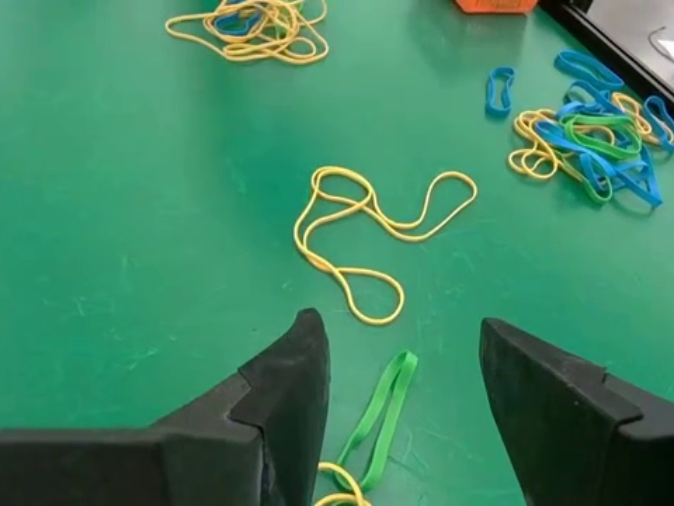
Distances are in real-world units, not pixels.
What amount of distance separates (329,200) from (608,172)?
21.5 cm

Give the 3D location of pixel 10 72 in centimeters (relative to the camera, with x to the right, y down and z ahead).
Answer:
(-24.3, -13.4, 35.3)

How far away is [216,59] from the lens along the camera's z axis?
1.286 ft

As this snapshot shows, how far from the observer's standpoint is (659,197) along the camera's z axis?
0.331 meters

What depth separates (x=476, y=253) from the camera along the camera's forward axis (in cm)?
29.0

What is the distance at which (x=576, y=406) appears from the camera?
0.065 meters

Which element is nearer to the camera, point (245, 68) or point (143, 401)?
point (143, 401)

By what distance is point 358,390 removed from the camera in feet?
0.747

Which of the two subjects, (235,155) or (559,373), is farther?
(235,155)

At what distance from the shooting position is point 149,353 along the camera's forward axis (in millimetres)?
230

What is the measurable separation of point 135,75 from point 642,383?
0.412 meters

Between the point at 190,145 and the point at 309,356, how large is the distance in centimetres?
27.8

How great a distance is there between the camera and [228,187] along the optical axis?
11.96 inches

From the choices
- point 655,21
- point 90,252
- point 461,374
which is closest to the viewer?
point 461,374

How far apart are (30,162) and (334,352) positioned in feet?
0.757

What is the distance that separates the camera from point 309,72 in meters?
0.396

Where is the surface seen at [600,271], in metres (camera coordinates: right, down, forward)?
(0.176, 0.013, 0.292)

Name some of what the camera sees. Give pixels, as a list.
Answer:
- green rubber band (378, 404)
- long yellow band (382, 221)
